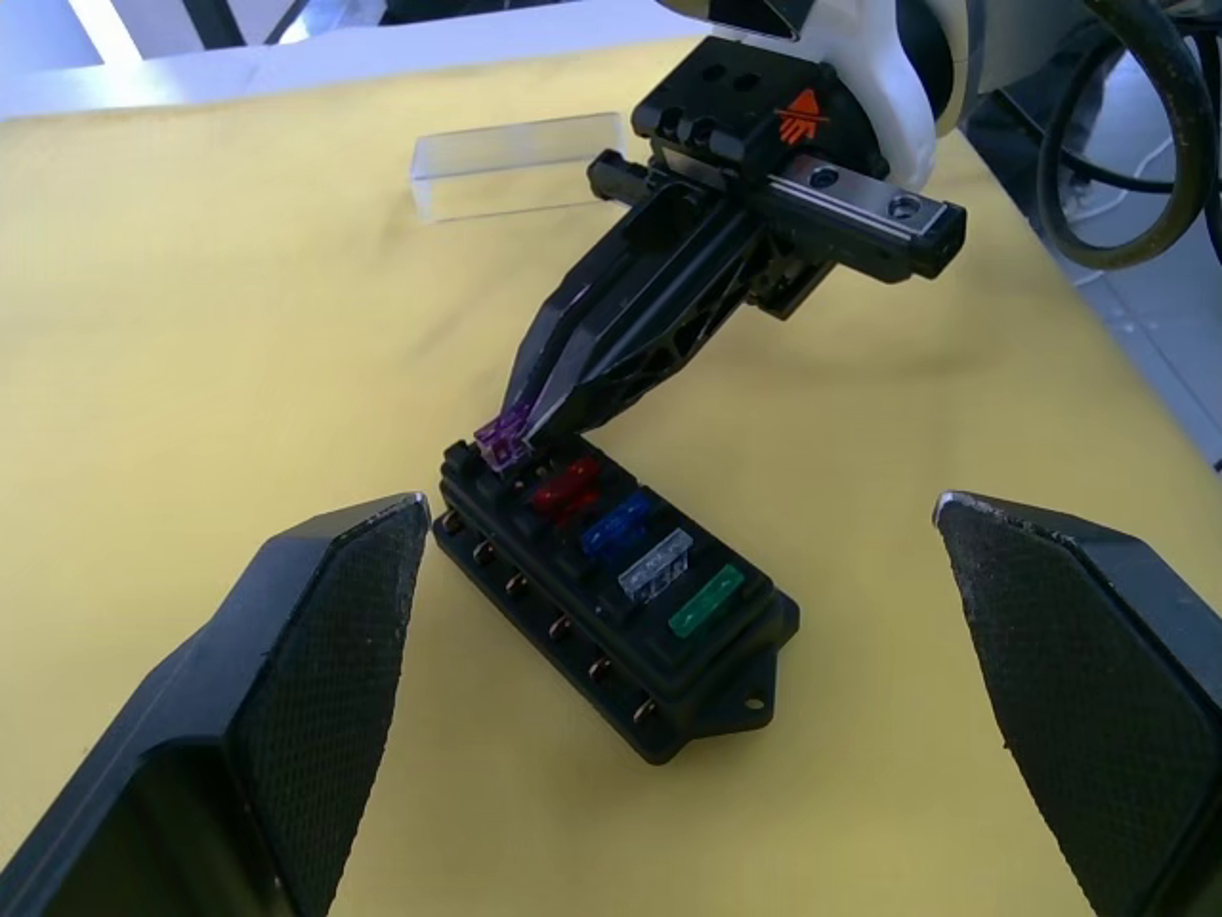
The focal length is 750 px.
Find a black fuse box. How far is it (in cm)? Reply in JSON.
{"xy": [652, 616], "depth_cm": 15.7}
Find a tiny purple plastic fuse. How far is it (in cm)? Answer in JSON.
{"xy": [499, 440], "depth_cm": 17.8}
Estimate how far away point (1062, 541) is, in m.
0.076
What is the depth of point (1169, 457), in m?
0.202
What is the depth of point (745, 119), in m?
0.160
